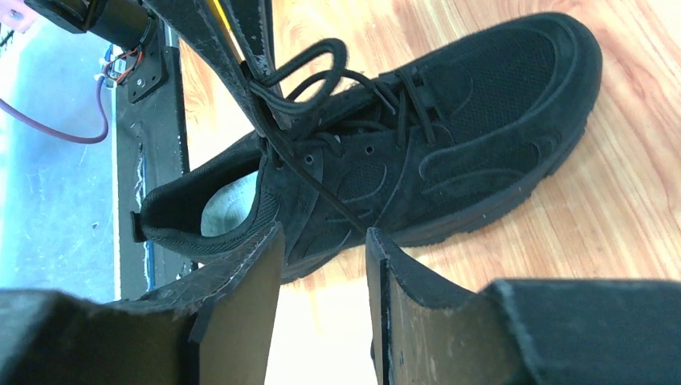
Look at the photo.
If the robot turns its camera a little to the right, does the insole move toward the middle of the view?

no

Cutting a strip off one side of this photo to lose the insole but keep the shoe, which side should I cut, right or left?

left

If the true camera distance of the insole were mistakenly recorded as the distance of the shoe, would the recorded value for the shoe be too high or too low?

too high

